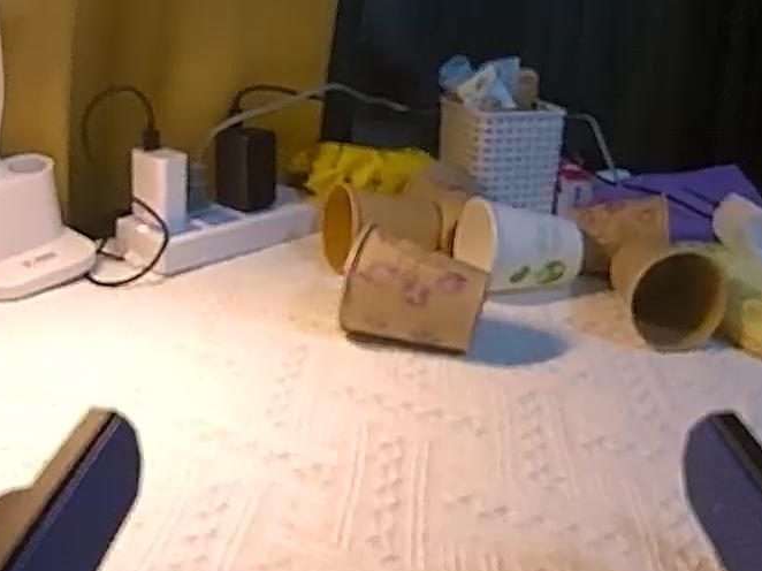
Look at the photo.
Cutting the photo along a vertical line between the desk lamp at column 17, row 244 and the white cup at column 523, row 249, which half, right or left, would the white cup at column 523, row 249 end up in?
A: right B: left
Answer: A
Moving from the white cup at column 523, row 249 to the desk lamp at column 17, row 244, does the horizontal pixel coordinate increase?
A: yes B: no
Answer: B
